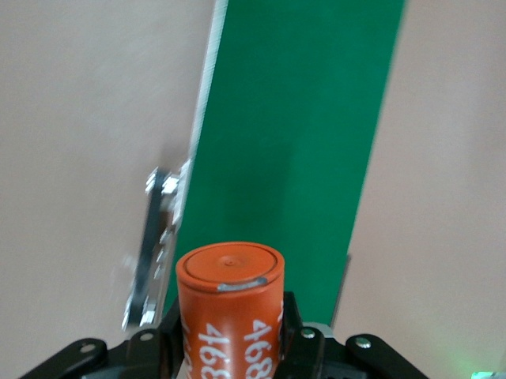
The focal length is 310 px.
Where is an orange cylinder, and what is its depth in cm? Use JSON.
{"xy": [229, 280], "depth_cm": 11.6}
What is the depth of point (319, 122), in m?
0.247
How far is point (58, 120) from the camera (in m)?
0.259
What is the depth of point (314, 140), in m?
0.248
